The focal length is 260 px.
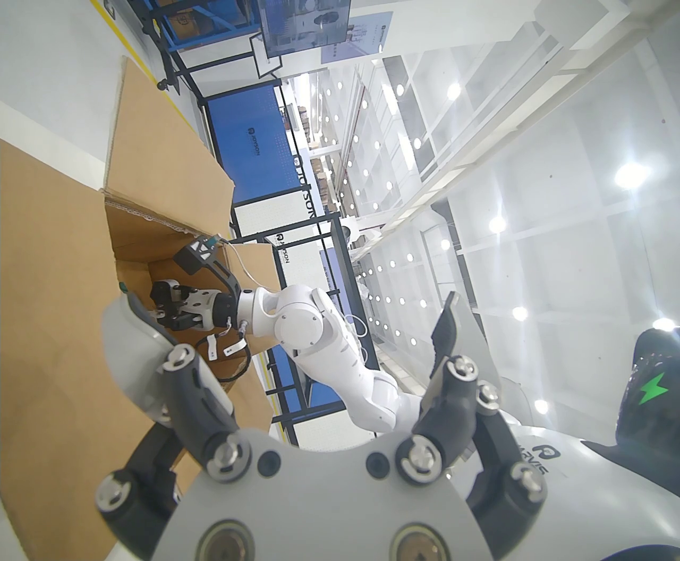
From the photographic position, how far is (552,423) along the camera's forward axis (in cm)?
395.5

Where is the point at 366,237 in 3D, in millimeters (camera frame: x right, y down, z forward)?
(1093, -1264, 6730)

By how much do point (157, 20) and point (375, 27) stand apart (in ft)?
7.396

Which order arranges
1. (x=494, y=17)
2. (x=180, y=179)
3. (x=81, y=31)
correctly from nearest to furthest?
1. (x=180, y=179)
2. (x=81, y=31)
3. (x=494, y=17)

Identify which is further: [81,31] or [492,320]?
[492,320]

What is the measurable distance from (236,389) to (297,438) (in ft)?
10.746

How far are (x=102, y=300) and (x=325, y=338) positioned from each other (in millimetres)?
286

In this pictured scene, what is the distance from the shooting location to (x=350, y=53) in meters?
2.985

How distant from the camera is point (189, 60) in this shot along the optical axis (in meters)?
2.749

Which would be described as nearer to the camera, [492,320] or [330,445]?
[330,445]

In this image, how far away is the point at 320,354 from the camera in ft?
1.313

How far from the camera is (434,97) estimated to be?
14.756ft

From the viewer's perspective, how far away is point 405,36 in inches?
113.67

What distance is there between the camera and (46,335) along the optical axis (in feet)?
0.390

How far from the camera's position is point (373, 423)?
1.457ft

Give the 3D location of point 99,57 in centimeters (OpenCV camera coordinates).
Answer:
(-136.2, -137.1, 135.3)

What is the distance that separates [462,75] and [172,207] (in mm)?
5546

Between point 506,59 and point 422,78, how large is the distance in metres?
1.486

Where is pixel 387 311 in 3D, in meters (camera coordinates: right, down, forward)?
(1.720, 0.716, 6.991)

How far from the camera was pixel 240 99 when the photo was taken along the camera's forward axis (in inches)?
125.44

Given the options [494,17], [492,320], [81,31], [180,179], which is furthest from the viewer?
[492,320]

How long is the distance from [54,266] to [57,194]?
48mm

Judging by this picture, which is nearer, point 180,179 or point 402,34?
point 180,179
